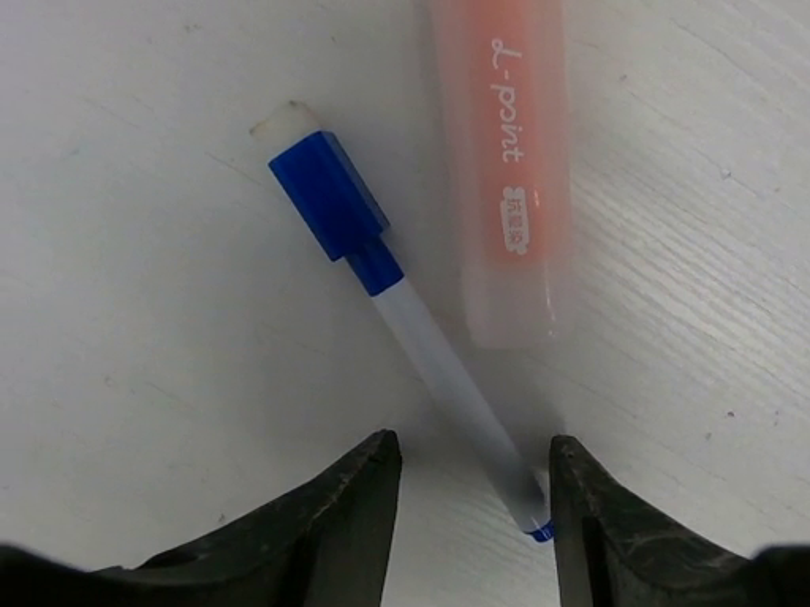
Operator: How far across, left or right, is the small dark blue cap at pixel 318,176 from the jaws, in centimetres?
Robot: left: 3.0
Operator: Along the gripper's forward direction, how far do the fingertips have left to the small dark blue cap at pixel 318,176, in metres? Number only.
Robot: 0.027
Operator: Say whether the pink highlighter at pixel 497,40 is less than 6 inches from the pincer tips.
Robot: yes
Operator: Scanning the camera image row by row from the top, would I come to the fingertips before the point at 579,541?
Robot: yes
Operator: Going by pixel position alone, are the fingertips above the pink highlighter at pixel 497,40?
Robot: no
